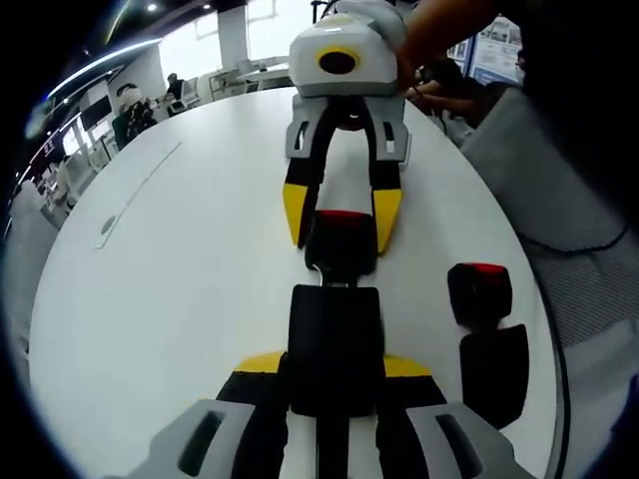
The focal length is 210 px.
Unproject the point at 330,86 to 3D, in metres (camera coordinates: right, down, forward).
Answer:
(0.002, -0.126, 0.122)

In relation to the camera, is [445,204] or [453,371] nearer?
[453,371]

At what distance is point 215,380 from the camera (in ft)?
0.359

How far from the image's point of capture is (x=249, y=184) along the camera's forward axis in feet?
0.720

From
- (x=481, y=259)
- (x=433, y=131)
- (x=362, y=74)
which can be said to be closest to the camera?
(x=362, y=74)

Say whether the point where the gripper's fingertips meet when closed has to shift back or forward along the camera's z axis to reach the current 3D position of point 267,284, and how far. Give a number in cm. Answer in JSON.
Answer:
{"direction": "forward", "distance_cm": 3.6}

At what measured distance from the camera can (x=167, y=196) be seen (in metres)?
0.217

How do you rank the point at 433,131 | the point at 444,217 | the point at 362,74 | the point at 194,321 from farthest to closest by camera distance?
1. the point at 433,131
2. the point at 444,217
3. the point at 194,321
4. the point at 362,74

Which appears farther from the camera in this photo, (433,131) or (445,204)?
(433,131)

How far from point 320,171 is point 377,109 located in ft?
0.232

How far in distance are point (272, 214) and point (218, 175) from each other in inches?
4.69

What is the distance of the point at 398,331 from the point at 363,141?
0.266m

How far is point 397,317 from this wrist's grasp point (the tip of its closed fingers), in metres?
0.053

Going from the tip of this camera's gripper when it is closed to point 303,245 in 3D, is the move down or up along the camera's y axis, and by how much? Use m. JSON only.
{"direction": "up", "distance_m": 0.065}

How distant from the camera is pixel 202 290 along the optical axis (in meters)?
0.147

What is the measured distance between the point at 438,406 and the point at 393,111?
18.6 centimetres

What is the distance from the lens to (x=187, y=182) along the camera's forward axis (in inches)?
9.12

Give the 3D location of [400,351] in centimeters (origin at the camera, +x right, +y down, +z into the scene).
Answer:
(4.8, 6.5, 12.5)

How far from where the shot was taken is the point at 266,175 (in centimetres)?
22.8

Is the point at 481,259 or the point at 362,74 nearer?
the point at 362,74

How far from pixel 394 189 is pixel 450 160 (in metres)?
0.214

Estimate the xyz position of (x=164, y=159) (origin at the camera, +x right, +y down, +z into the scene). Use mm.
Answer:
(-322, -187, 289)

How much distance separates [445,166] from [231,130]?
38.7cm

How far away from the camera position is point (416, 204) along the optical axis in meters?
0.204

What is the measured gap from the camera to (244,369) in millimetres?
82

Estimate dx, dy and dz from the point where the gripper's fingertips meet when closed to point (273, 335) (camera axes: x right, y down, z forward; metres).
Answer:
(-0.041, -0.004, 0.015)

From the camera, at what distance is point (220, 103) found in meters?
0.534
